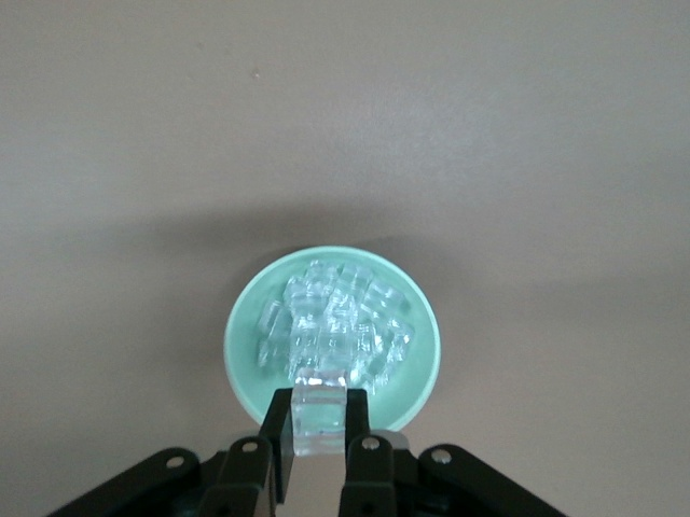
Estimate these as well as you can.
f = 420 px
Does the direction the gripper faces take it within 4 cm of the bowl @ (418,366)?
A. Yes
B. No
B.

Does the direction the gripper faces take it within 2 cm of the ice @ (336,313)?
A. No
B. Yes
B.

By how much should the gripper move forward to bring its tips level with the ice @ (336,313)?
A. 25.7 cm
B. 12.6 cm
B.

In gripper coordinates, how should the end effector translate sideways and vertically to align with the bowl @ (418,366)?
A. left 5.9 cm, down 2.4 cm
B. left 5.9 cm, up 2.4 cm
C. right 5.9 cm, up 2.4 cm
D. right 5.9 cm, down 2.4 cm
D.

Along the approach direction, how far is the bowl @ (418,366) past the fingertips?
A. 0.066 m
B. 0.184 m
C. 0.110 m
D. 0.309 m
C.

